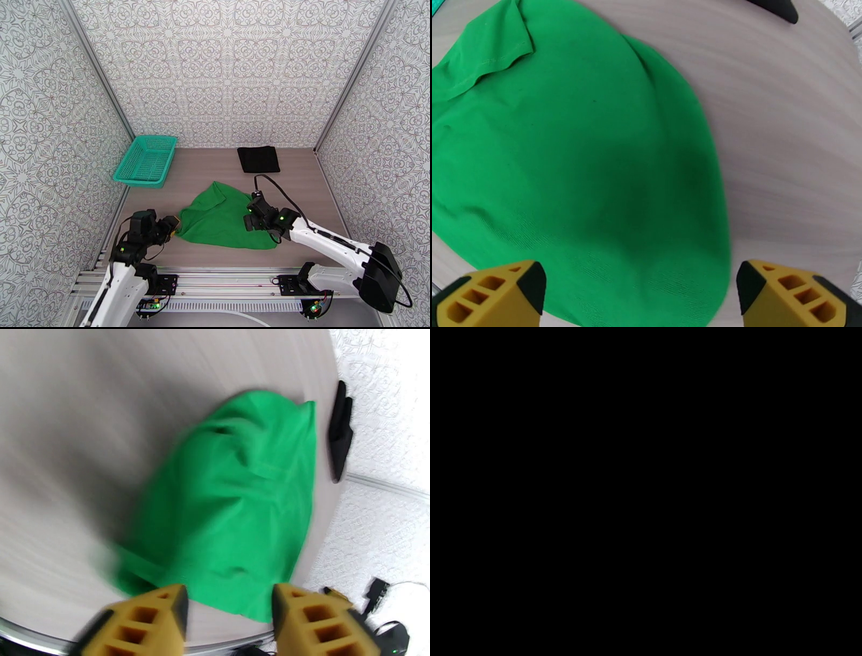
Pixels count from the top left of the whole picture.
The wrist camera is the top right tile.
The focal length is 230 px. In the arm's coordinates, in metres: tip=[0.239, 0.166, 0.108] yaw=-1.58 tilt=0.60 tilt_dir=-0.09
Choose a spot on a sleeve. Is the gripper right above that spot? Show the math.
Sleeve: at (491, 48)
Going straight down, the gripper lands at: (641, 239)
Gap right in the picture ≈ -0.174 m
Gap up in the picture ≈ 0.198 m
Picture right, in the arm's axes = (cos(yaw), sin(yaw)) = (cos(-1.58), sin(-1.58)) = (-0.009, -1.000)
Picture up, in the arm's axes = (-sin(yaw), cos(yaw)) = (1.000, -0.009)
Move = gap right × picture right + gap up × picture up = -0.174 × (-0.009, -1.000) + 0.198 × (1.000, -0.009) = (0.200, 0.172) m
New position = tip + move = (0.239, 0.166) + (0.200, 0.172) = (0.439, 0.338) m
Length of the move = √(0.200² + 0.172²) = 0.264 m
Lined up (within 0.02 m)? 0.264 ≥ 0.02, so no
